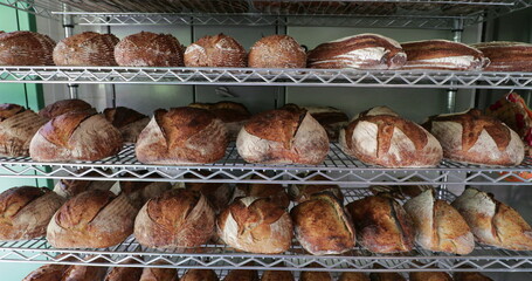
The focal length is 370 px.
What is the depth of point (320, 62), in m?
0.975
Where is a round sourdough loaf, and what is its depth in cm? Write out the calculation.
Location: (149, 50)
Edges: (115, 50), (182, 50)
Apparent size = 182 - 115 = 67 px
Actual size: about 17.2 cm
Distance from the camera = focal length * actual size / apparent size = 370 * 17.2 / 67 = 95.0 cm
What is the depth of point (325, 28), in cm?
130.4
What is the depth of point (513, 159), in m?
0.968
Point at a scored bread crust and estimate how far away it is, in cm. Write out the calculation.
Location: (182, 137)
Edges: (137, 142), (226, 134)
Apparent size = sqrt((226 - 137)^2 + (142 - 134)^2) = 89 px
Actual size: about 23.3 cm
Distance from the camera = focal length * actual size / apparent size = 370 * 23.3 / 89 = 96.9 cm
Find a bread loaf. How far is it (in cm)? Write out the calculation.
Location: (389, 142)
Edges: (340, 132), (442, 152)
Apparent size = sqrt((442 - 340)^2 + (152 - 132)^2) = 104 px
Actual size: about 26.8 cm
Distance from the camera = focal length * actual size / apparent size = 370 * 26.8 / 104 = 95.3 cm
